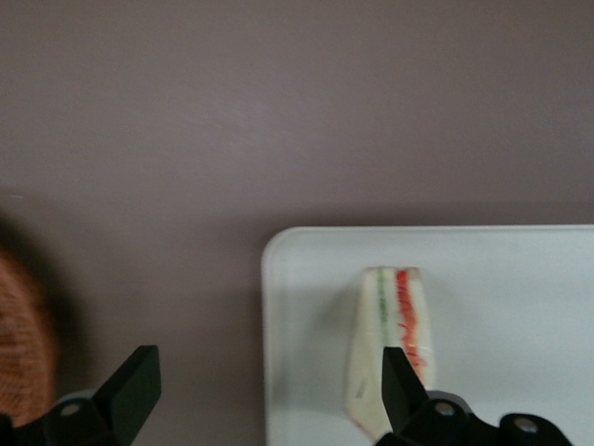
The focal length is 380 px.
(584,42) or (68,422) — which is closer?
(68,422)

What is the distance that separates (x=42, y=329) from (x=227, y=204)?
0.174 metres

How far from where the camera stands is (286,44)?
1.052 feet

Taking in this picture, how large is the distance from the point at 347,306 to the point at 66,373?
10.68 inches

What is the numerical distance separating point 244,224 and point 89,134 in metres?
0.155

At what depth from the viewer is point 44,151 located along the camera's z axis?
1.086 feet

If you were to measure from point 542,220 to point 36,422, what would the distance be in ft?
1.252

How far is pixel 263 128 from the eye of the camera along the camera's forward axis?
329 mm

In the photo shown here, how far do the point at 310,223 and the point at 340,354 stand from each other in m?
0.127

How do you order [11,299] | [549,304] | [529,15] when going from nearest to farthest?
[11,299], [529,15], [549,304]

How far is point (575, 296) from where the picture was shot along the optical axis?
347 mm

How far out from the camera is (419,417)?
0.323 feet

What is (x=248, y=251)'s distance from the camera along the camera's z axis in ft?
1.126

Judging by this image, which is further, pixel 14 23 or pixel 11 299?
pixel 14 23

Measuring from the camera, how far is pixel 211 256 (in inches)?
13.53

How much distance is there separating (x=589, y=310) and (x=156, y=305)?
1.329 ft

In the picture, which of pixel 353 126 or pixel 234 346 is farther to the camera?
pixel 234 346

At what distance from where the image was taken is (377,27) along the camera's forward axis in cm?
31.9

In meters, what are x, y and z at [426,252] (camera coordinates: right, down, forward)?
(0.118, 0.027, 0.342)

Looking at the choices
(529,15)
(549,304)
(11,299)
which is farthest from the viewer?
(549,304)

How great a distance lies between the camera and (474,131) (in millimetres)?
330

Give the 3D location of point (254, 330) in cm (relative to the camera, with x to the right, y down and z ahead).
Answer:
(-4.0, 10.0, 35.3)

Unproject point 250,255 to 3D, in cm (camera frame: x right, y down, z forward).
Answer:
(-4.2, 2.9, 34.4)
